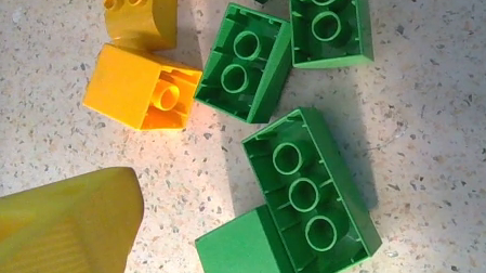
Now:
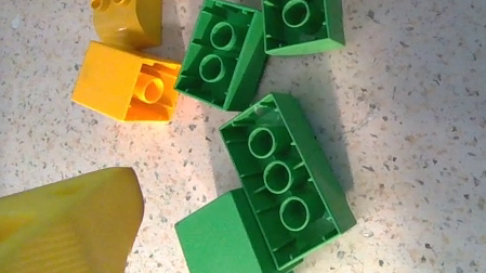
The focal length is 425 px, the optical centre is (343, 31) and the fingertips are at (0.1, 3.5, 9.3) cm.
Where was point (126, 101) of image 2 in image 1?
[142, 108]
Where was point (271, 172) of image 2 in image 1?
[296, 189]
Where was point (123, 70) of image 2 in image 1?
[140, 76]
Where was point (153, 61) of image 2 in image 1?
[171, 67]
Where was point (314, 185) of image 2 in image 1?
[343, 205]
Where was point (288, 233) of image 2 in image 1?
[313, 252]
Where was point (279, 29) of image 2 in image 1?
[307, 42]
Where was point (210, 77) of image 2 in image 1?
[232, 87]
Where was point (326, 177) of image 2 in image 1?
[352, 195]
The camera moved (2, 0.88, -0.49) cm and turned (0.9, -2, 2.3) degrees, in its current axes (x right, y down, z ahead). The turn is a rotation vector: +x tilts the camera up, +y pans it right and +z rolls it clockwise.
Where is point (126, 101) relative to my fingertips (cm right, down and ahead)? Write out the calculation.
In image 1: (142, 108)
Lens distortion: small
Without the rotation = (142, 108) rotated by (-0.9, 2, -2.3) degrees = (163, 121)
Shift in x = 163 - 126 = 37 px
Pixels from centre = 163 - 343 = -180 px
Depth = (focal length · move right - pixels from centre · move ahead) / shift = (425 · 2 - (-180) · (-0.49)) / 37 = (850 - 88.2) / 37 = 761.8 / 37 = 20.6 cm
Right of the camera = (x - centre x) · depth / focal length = (126 - 343) · 20.6 / 425 = -10.5 cm
Down from the camera = (y - centre y) · depth / focal length = (101 - 31) · 20.6 / 425 = 3.4 cm
From the fingertips = (right, down, depth) - fingertips = (-10.5, 3.4, 20.6) - (0.1, 3.5, 9.3) = (-10.6, -0.1, 11.3) cm
Is that point where the fingertips would close? no
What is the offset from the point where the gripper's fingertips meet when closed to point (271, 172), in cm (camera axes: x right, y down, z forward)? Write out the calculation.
In image 1: (296, 189)
Lens distortion: small
Without the rotation = (296, 189) rotated by (-0.9, 2, -2.3) degrees = (317, 198)
Shift in x = 317 - 271 = 46 px
Pixels from centre = 317 - 343 = -26 px
Depth = (focal length · move right - pixels from centre · move ahead) / shift = (425 · 2 - (-26) · (-0.49)) / 46 = (850 - 12.74) / 46 = 837.26 / 46 = 18.2 cm
Right of the camera = (x - centre x) · depth / focal length = (271 - 343) · 18.2 / 425 = -3.1 cm
Down from the camera = (y - centre y) · depth / focal length = (172 - 31) · 18.2 / 425 = 6.0 cm
From the fingertips = (right, down, depth) - fingertips = (-3.1, 6.0, 18.2) - (0.1, 3.5, 9.3) = (-3.2, 2.5, 8.9) cm
Is that point where the fingertips would close? no
